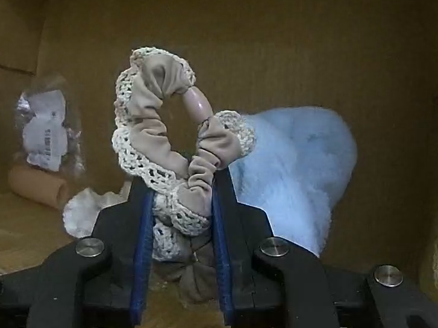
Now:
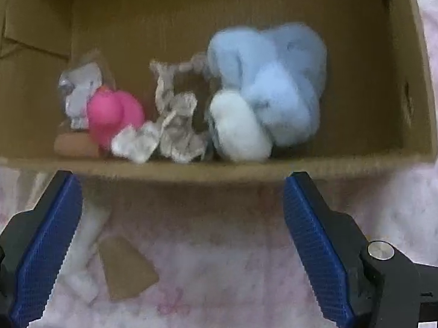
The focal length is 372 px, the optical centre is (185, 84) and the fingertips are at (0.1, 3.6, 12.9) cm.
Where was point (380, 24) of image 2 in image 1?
[429, 128]
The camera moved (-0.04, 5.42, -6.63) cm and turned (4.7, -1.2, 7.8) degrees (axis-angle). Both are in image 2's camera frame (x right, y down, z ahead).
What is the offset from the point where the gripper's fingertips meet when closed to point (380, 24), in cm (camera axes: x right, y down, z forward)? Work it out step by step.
In image 1: (429, 128)
Lens distortion: too large to triangulate
Depth ≈ 21.8 cm
Right of the camera ≈ 12.8 cm
Down from the camera ≈ -3.9 cm
Offset = (right, down, depth) - fingertips = (12.8, -3.9, 21.8) - (0.1, 3.6, 12.9) = (12.7, -7.5, 8.9) cm
Between the fingers? no
